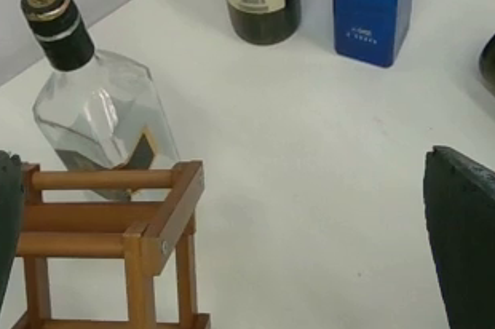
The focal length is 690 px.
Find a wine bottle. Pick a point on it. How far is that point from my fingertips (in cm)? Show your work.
Where the fingertips would meet: pixel (220, 165), depth ≈ 14.9 cm
Wine bottle: pixel (98, 104), depth ≈ 43.2 cm
Ahead = object depth − fingertip depth = 43.2 − 14.9 = 28.3 cm
Right of the fingertips ≈ -8.0 cm
Down from the fingertips ≈ -0.2 cm
Distance = √(ahead² + right² + down²) = √(28.3² + (-8.0)² + (-0.2)²) = 29.4 cm
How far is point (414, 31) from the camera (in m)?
0.690
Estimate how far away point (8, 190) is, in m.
0.138
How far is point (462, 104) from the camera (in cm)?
63.0
